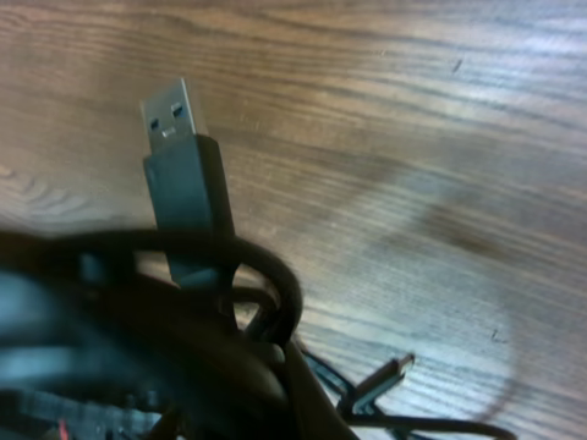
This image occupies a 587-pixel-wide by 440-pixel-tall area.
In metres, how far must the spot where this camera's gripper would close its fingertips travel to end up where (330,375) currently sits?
0.188

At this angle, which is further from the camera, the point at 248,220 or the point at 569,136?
the point at 248,220

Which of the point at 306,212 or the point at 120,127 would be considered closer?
the point at 306,212

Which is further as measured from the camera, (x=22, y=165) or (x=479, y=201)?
(x=22, y=165)

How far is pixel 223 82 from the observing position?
0.259 metres

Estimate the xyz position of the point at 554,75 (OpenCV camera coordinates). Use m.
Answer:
(0.113, -0.063, 0.180)

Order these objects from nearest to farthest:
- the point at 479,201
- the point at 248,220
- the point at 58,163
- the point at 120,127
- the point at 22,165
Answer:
the point at 479,201
the point at 248,220
the point at 120,127
the point at 58,163
the point at 22,165

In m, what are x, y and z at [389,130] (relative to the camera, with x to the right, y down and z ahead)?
(0.051, -0.048, 0.216)

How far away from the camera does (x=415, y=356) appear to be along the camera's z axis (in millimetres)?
235

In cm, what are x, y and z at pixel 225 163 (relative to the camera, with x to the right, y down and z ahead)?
(-4.7, -3.9, 27.1)

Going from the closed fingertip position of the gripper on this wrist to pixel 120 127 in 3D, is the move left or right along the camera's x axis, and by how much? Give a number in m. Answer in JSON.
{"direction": "left", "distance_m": 0.135}

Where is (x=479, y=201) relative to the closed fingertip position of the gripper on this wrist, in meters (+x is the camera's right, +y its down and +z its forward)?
(0.099, -0.044, 0.108)

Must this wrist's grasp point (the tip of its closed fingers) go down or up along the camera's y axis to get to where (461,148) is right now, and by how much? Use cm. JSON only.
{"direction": "up", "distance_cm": 7.0}

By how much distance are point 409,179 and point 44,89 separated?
1.110ft

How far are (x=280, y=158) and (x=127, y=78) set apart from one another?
0.487 feet

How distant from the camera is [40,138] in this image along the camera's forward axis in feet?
1.214

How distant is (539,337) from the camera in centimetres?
20.3

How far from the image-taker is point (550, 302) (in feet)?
0.649

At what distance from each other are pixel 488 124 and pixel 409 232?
6.7 cm

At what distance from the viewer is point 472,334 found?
0.714 ft

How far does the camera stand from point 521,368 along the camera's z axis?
21.0 cm

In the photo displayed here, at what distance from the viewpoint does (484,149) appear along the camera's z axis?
198mm

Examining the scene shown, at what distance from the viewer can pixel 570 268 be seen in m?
0.191

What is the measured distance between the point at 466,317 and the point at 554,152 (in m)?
0.092

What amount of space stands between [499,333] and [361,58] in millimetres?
161

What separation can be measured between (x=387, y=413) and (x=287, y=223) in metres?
0.134

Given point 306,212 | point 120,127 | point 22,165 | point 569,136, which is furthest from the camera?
point 22,165
